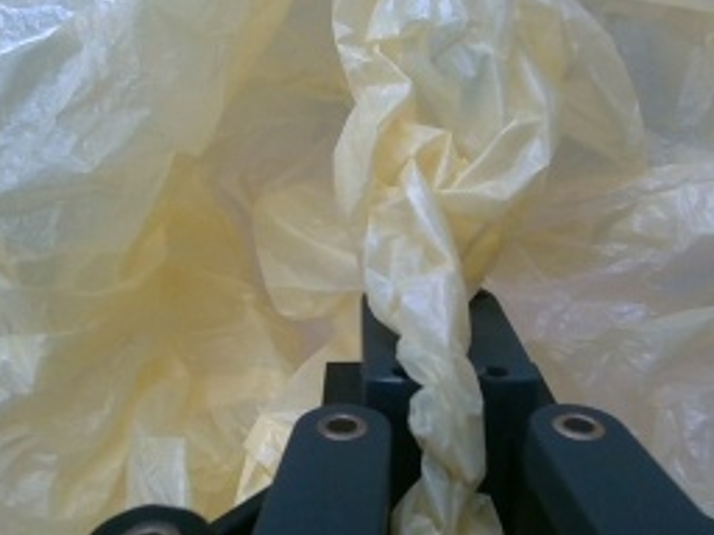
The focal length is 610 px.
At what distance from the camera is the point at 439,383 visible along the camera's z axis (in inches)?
3.13

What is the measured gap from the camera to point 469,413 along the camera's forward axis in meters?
0.08

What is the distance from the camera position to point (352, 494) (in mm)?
62

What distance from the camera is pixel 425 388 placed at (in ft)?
0.26

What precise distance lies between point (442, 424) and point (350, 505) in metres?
0.02

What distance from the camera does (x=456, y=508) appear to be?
76 millimetres

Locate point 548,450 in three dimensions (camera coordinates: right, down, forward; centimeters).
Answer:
(2.2, 2.1, 6.8)

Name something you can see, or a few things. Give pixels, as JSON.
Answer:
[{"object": "yellow plastic bag", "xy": [199, 207]}]

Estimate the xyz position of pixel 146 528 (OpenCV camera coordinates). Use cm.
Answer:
(-2.1, 2.6, 6.0)

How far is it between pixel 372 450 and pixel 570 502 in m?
0.02

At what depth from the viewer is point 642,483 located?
62 mm

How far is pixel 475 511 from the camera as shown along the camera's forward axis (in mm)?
80

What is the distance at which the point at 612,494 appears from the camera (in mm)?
60
